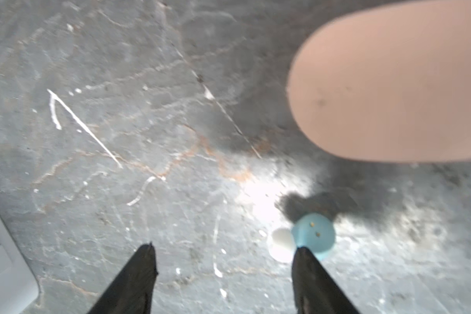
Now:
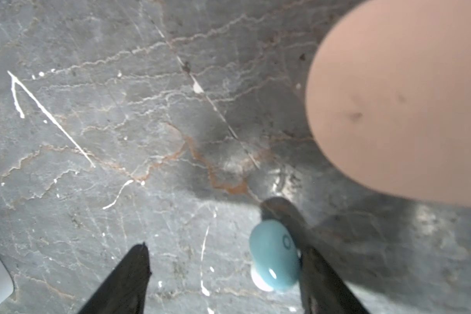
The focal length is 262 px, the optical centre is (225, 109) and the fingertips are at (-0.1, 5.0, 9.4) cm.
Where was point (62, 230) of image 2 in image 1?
[89, 229]
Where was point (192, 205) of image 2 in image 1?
[206, 194]
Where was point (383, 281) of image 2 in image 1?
[364, 246]
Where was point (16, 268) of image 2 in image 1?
[42, 271]
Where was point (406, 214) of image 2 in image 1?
[376, 186]
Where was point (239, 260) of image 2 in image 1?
[246, 240]
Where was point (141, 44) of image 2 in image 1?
[163, 63]
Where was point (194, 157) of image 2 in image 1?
[207, 152]
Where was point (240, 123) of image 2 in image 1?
[244, 121]
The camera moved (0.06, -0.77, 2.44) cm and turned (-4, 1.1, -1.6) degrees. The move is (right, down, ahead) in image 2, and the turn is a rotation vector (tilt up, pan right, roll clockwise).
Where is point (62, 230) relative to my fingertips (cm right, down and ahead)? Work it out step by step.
Match in image 1: (89, 229)
Lens distortion: small
Without the rotation = (89, 229) rotated by (4, -1.1, 1.6) degrees = (84, 205)
Shift in y = 205 - 230 = -25 px
Pixels from centre = 205 - 109 = 96 px
Depth = (focal length * move down - pixels from centre * move ahead) / shift = (262 * (-0.77) - 96 * 2.44) / (-25) = (-201.74 - 234.24) / (-25) = -435.98 / (-25) = 17.4 cm
Right of the camera ~ -10.8 cm
Down from the camera ~ 7.5 cm
Offset = (right, down, depth) - fingertips = (-10.8, 7.5, 17.4) - (-0.1, 5.0, 9.4) = (-10.7, 2.5, 8.0) cm
Between the fingers? no
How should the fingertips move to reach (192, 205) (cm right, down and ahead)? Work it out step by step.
Match in image 1: (206, 194)
Lens distortion: small
Without the rotation = (206, 194) rotated by (4, -1.1, 1.6) degrees = (199, 174)
Shift in y = 174 - 205 = -31 px
Pixels from centre = 174 - 109 = 65 px
Depth = (focal length * move down - pixels from centre * move ahead) / shift = (262 * (-0.77) - 65 * 2.44) / (-31) = (-201.74 - 158.6) / (-31) = -360.34 / (-31) = 11.6 cm
Right of the camera ~ -1.4 cm
Down from the camera ~ 4.0 cm
Offset = (right, down, depth) - fingertips = (-1.4, 4.0, 11.6) - (-0.1, 5.0, 9.4) = (-1.3, -1.0, 2.2) cm
Between the fingers? no
